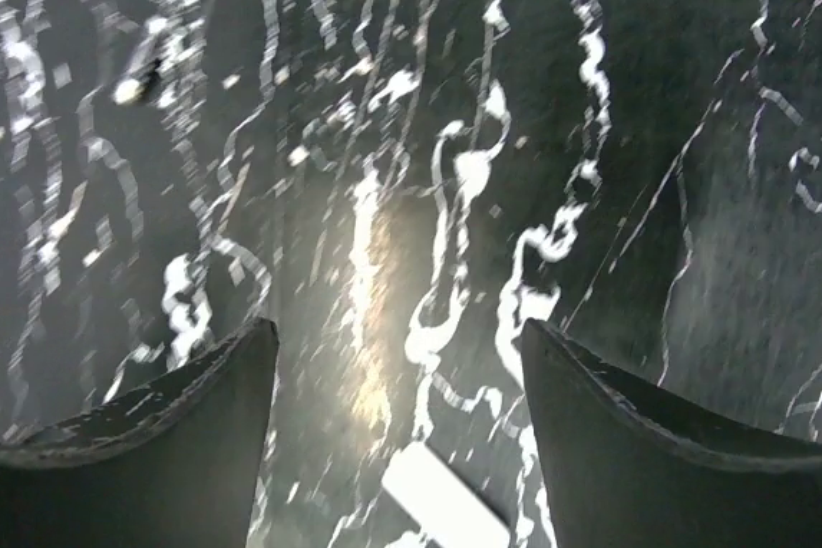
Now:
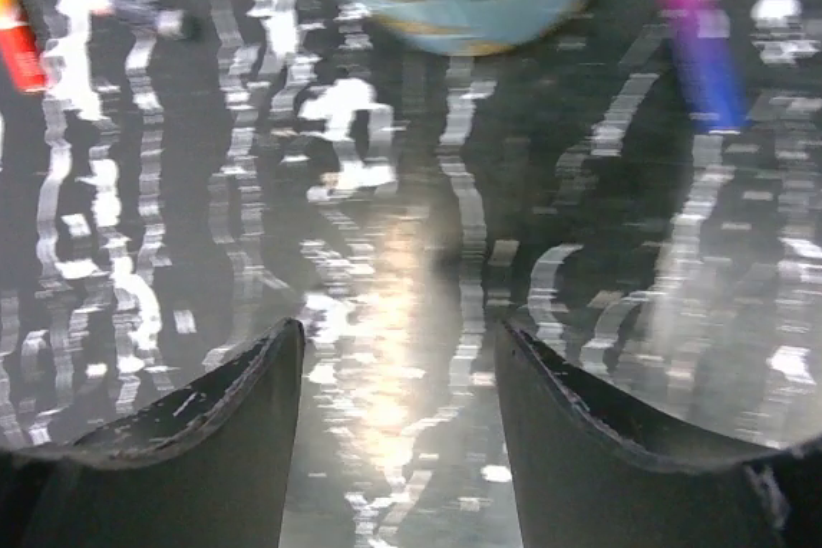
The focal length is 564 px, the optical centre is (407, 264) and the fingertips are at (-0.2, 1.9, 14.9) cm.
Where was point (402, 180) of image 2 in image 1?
out of view
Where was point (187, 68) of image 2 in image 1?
out of view
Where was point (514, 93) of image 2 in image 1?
out of view
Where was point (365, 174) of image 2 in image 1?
out of view
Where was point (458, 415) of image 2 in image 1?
[267, 107]
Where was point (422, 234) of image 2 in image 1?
out of view
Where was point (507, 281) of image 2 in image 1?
out of view
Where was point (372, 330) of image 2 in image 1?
[200, 50]
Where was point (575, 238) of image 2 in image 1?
out of view
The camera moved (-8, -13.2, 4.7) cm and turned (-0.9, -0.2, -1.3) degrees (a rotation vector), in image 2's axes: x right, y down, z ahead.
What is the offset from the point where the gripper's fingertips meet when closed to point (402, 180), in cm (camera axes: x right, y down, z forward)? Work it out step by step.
In image 1: out of view, so can't triangulate
Depth by eye ≈ 20.2 cm
Right of the camera = (x - centre x) × depth / focal length = (402 - 407) × 20.2 / 564 = -0.2 cm
Down from the camera = (y - centre y) × depth / focal length = (180 - 264) × 20.2 / 564 = -3.0 cm
Offset = (right, down, depth) - fingertips = (-0.2, -3.0, 20.2) - (-0.2, 1.9, 14.9) = (0.0, -4.9, 5.3) cm
Between the fingers? no
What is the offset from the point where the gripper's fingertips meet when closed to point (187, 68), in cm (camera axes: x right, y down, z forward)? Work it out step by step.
In image 1: out of view, so can't triangulate
Depth by eye ≈ 22.3 cm
Right of the camera = (x - centre x) × depth / focal length = (187 - 407) × 22.3 / 564 = -8.7 cm
Down from the camera = (y - centre y) × depth / focal length = (68 - 264) × 22.3 / 564 = -7.7 cm
Offset = (right, down, depth) - fingertips = (-8.7, -7.7, 22.3) - (-0.2, 1.9, 14.9) = (-8.5, -9.6, 7.4) cm
Between the fingers? no
